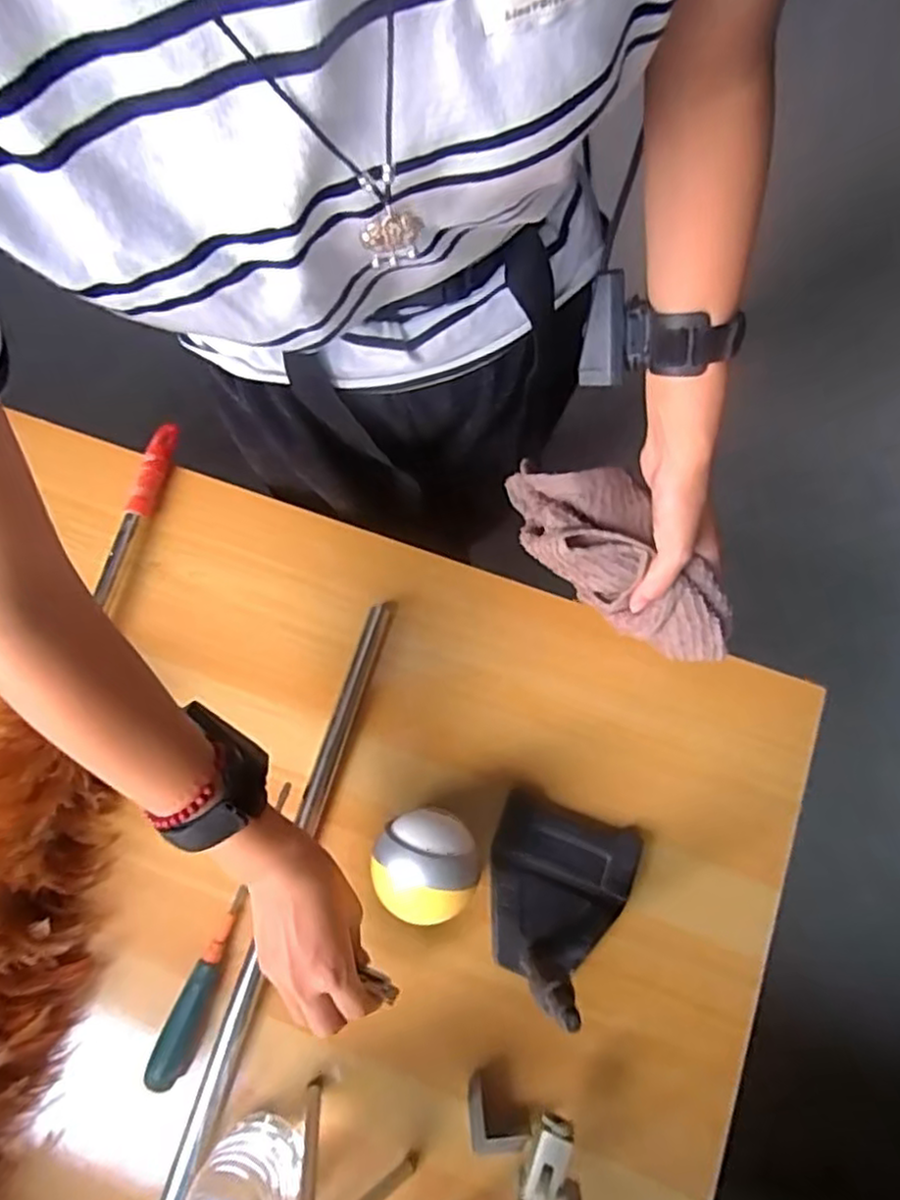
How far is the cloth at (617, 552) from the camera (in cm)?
51.0
